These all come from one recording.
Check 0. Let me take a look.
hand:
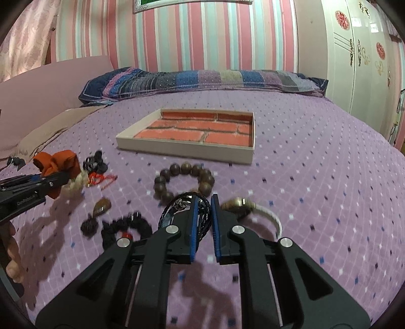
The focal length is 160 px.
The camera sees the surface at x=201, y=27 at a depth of 123.9 centimetres.
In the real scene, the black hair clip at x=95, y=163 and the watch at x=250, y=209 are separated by 30.1 centimetres, point to point.
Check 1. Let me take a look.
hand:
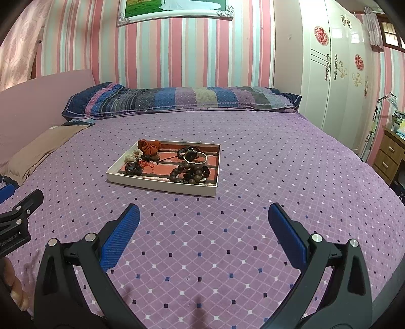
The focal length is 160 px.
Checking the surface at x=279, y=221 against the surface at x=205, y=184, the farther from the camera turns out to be the surface at x=205, y=184.
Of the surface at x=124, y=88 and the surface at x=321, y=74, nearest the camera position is the surface at x=321, y=74.
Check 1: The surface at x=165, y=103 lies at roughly 112.2 centimetres from the camera.
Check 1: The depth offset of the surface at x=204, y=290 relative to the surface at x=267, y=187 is -23.1 centimetres.
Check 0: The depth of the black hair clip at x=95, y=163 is 27.2 centimetres.
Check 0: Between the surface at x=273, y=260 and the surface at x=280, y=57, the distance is 197.1 centimetres.
